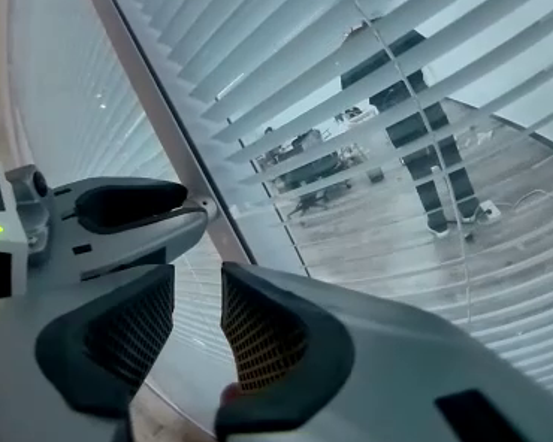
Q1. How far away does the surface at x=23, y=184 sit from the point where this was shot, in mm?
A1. 80 millimeters or so.

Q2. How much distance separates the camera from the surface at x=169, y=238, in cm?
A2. Its depth is about 14.5 centimeters.

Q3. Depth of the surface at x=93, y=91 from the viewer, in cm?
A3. 24.8 centimeters or so.

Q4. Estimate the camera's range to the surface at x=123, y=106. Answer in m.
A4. Its depth is about 0.235 meters.

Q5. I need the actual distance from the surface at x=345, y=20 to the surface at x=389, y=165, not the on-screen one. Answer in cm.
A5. Roughly 10.5 centimeters.

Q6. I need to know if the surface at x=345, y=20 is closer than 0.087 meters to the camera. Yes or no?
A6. No.

